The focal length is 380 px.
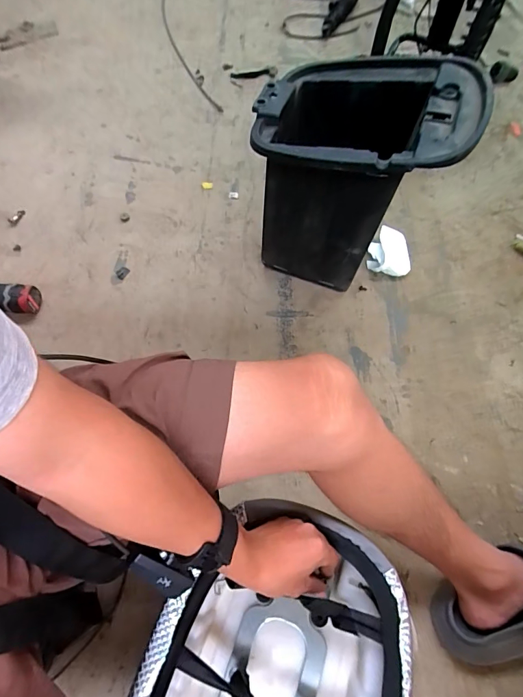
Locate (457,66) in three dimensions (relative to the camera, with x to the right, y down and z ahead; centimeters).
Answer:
(27.8, -40.0, 54.5)

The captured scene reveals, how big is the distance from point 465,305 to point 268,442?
0.621 m

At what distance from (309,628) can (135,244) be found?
753 mm

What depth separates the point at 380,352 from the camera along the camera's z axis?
73.8 cm

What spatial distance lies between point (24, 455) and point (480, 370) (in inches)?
29.39

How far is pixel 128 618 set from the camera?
1.780 feet

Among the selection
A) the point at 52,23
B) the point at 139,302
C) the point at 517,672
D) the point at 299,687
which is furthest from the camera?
the point at 52,23

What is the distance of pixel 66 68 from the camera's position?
1.026m

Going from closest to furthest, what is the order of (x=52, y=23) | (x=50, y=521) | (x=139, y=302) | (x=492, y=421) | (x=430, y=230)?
(x=50, y=521)
(x=492, y=421)
(x=139, y=302)
(x=430, y=230)
(x=52, y=23)

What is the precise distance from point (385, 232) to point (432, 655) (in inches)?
29.62

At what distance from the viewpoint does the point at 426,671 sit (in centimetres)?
52.4

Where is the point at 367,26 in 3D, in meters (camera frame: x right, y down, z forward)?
(0.345, -1.052, 1.256)

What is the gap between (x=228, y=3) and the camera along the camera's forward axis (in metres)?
1.218

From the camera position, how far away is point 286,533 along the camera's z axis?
41.5 cm

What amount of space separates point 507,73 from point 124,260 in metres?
1.201

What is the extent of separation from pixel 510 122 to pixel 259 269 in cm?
85.2

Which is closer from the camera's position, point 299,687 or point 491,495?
point 299,687

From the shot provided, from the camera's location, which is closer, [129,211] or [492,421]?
[492,421]

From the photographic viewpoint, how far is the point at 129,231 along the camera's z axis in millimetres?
846

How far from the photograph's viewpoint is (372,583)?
428mm

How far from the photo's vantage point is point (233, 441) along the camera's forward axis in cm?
35.7

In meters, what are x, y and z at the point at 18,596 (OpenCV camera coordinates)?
(-0.199, 0.203, 0.315)
